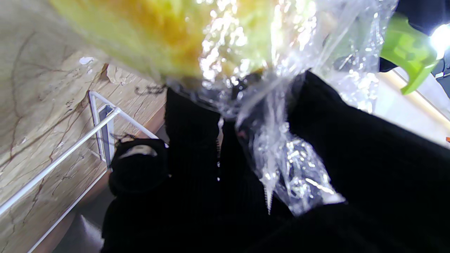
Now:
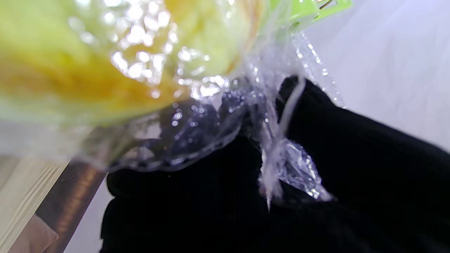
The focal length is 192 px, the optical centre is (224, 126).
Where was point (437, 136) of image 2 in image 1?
out of view
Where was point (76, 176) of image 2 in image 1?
out of view
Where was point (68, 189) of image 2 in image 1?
out of view
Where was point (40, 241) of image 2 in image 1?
out of view
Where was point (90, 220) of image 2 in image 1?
out of view
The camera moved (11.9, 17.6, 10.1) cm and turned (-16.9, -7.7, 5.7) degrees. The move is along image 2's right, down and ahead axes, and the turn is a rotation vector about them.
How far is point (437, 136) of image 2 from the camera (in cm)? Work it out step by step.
Match in image 1: out of view, so can't triangulate
Depth by eye ≈ 50.5 cm
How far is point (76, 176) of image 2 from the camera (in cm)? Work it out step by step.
Match in image 1: out of view, so can't triangulate
Depth by eye ≈ 38.3 cm
